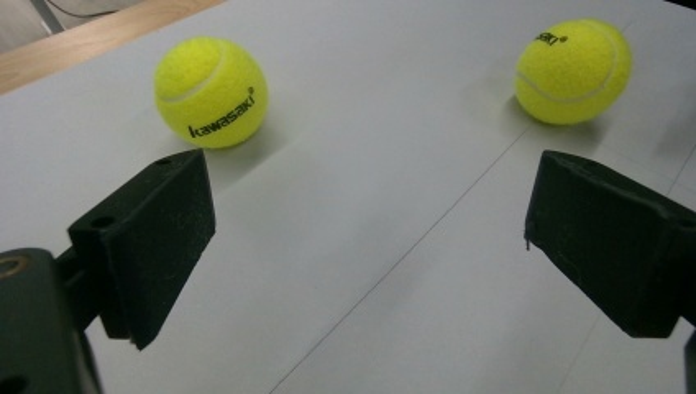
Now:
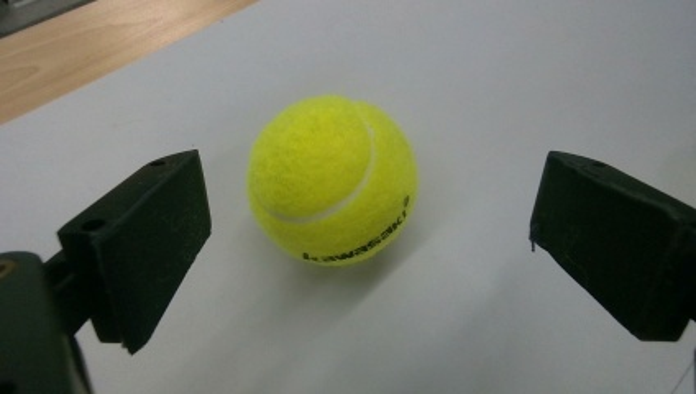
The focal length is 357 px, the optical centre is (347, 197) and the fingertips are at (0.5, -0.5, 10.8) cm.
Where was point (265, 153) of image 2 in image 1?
[160, 65]
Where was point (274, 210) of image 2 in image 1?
[165, 96]
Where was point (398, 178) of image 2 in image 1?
[240, 73]
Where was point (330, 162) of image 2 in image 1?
[195, 60]
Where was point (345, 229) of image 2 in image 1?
[207, 100]
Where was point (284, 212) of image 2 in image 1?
[170, 94]
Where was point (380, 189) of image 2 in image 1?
[227, 76]
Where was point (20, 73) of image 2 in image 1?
[2, 77]
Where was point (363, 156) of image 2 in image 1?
[216, 58]
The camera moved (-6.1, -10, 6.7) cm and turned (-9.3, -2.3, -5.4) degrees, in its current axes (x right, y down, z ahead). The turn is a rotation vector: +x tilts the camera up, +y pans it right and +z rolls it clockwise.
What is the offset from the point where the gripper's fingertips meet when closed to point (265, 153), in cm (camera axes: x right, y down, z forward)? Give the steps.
Same point in image 1: (160, 65)
Lens distortion: small
With the camera's turn undone = (160, 65) rotated by (9.3, 2.3, 5.4) degrees = (180, -20)
Shift in y = -20 - 153 = -173 px
Pixels from centre = -20 - 197 = -217 px
Depth = (focal length * move down - pixels from centre * move ahead) / shift = (357 * (-10) - (-217) * 6.7) / (-173) = (-3570 - (-1453.9)) / (-173) = -2116.1 / (-173) = 12.2 cm
Right of the camera = (x - centre x) * depth / focal length = (265 - 347) * 12.2 / 357 = -2.8 cm
Down from the camera = (y - centre y) * depth / focal length = (153 - 197) * 12.2 / 357 = -1.5 cm
From the fingertips = (right, down, depth) - fingertips = (-2.8, -1.5, 12.2) - (0.5, -0.5, 10.8) = (-3.3, -1.0, 1.4) cm
Would the fingertips close on that exact spot? no
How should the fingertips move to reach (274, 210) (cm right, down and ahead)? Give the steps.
Same point in image 1: (165, 96)
Lens distortion: small
With the camera's turn undone = (165, 96) rotated by (9.3, 2.3, 5.4) degrees = (185, 15)
Shift in y = 15 - 210 = -195 px
Pixels from centre = 15 - 197 = -182 px
Depth = (focal length * move down - pixels from centre * move ahead) / shift = (357 * (-10) - (-182) * 6.7) / (-195) = (-3570 - (-1219.4)) / (-195) = -2350.6 / (-195) = 12.1 cm
Right of the camera = (x - centre x) * depth / focal length = (274 - 347) * 12.1 / 357 = -2.5 cm
Down from the camera = (y - centre y) * depth / focal length = (210 - 197) * 12.1 / 357 = 0.4 cm
From the fingertips = (right, down, depth) - fingertips = (-2.5, 0.4, 12.1) - (0.5, -0.5, 10.8) = (-3.0, 0.9, 1.3) cm
Would the fingertips close on that exact spot? maybe
